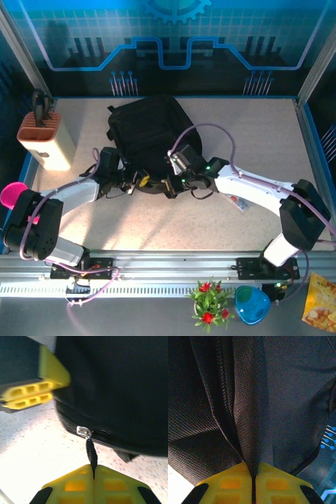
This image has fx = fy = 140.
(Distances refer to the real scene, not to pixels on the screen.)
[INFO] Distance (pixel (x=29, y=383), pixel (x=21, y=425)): 17.4 cm
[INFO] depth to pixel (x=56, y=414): 23.4 cm
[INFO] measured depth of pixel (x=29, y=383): 11.0 cm
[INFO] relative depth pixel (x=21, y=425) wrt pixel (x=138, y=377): 9.6 cm
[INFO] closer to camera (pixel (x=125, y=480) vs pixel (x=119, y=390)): pixel (x=125, y=480)
